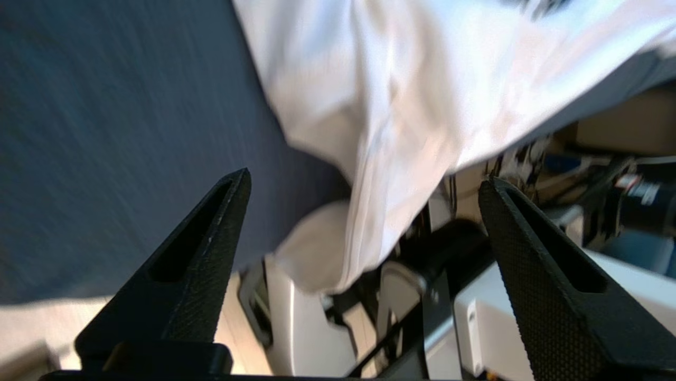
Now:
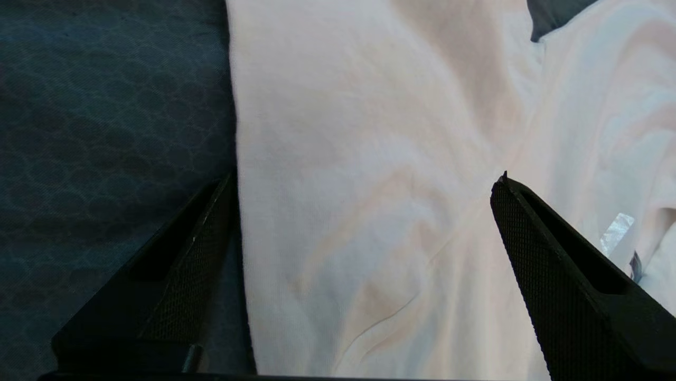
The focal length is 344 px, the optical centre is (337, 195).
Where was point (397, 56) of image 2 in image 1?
out of view
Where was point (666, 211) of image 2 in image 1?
out of view
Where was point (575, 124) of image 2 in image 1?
out of view
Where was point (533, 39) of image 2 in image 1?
out of view
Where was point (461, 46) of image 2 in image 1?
out of view
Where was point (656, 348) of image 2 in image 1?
on the gripper
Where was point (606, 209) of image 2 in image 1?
out of view
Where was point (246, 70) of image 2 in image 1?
out of view
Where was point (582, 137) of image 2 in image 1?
out of view
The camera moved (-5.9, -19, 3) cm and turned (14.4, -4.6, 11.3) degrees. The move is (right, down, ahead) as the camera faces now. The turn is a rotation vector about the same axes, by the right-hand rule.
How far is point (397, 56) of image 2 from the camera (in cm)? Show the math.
Match in image 1: out of view, so can't triangulate
Depth by eye: about 15.2 cm
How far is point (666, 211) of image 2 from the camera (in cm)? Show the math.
Match in image 1: out of view, so can't triangulate
Depth by eye: about 30.2 cm
